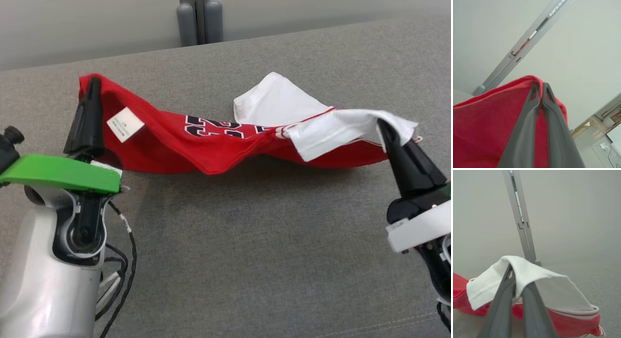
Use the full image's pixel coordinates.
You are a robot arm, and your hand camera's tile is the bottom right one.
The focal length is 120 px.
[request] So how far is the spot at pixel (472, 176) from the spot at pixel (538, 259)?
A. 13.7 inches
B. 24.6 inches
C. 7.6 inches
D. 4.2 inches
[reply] B
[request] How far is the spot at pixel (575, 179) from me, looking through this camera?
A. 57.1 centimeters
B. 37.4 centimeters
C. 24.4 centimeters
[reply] A
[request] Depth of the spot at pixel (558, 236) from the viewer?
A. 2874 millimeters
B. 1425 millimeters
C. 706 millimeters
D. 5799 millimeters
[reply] C
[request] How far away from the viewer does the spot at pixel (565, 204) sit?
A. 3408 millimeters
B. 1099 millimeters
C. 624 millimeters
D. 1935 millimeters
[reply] C
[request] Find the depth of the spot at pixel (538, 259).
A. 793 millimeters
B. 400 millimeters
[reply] A
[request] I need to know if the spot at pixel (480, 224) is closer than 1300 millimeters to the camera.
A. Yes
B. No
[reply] A
